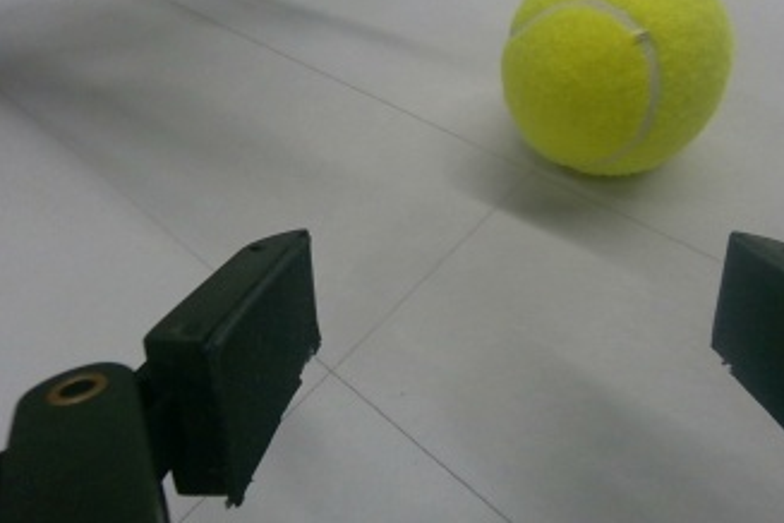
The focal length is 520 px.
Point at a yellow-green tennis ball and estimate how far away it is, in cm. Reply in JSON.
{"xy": [617, 53], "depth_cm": 13.1}
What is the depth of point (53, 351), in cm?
14.5
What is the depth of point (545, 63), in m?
0.14
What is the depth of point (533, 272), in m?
0.15
